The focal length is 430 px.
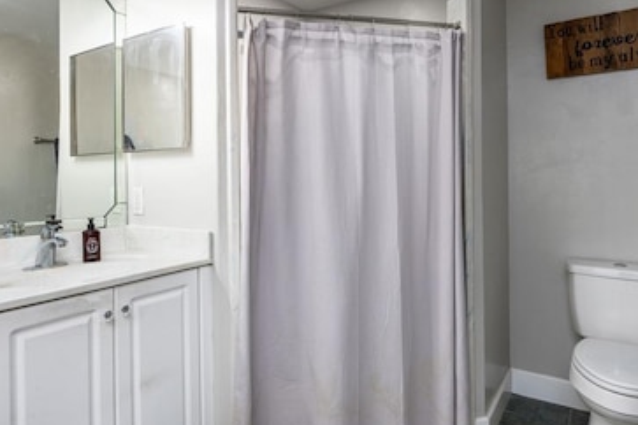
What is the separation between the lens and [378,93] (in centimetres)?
182

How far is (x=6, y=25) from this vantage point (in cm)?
166

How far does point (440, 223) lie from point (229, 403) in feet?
3.78

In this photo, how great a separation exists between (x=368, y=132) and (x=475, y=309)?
0.95 meters

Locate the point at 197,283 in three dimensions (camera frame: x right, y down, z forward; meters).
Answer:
(-0.47, 0.27, 1.69)

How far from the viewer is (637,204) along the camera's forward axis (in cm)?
213

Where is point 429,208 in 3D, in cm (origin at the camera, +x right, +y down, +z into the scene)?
(50, -2, 191)

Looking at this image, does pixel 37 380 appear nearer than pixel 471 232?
Yes

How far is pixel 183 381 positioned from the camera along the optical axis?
5.36 ft

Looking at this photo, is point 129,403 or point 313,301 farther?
point 313,301

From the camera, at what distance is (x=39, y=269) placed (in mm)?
1637

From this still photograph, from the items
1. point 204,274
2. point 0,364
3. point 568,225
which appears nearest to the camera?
point 0,364

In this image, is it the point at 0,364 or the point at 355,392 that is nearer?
the point at 0,364

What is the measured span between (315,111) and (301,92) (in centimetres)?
10

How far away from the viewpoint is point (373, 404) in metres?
1.88

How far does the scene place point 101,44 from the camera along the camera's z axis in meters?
1.92

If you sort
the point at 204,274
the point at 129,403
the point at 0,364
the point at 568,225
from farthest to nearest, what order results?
the point at 568,225 → the point at 204,274 → the point at 129,403 → the point at 0,364

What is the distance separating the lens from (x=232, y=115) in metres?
1.70

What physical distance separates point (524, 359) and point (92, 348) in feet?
7.27

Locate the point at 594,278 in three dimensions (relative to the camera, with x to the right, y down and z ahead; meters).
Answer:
(1.34, 0.32, 2.06)

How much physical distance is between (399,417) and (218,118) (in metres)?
1.46

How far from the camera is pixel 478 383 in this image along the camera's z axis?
200cm

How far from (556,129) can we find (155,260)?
212cm
